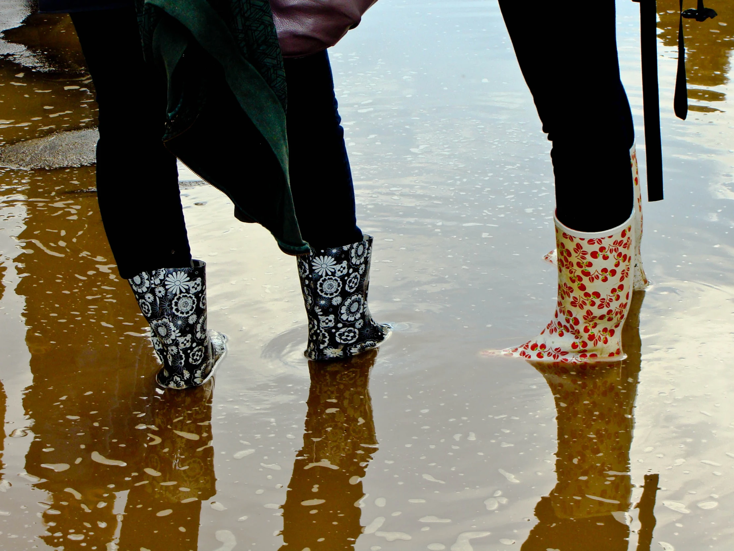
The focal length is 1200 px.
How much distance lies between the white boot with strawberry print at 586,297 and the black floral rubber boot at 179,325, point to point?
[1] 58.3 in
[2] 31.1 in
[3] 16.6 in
2
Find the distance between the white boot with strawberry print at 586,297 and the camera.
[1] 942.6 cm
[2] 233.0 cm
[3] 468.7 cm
2
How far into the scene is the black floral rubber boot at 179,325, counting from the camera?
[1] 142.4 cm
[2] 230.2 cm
2
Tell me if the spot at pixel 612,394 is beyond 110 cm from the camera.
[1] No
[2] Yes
2
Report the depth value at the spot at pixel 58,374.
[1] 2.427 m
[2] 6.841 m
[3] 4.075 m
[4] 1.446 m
1
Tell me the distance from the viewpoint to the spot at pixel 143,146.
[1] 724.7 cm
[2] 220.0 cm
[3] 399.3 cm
2
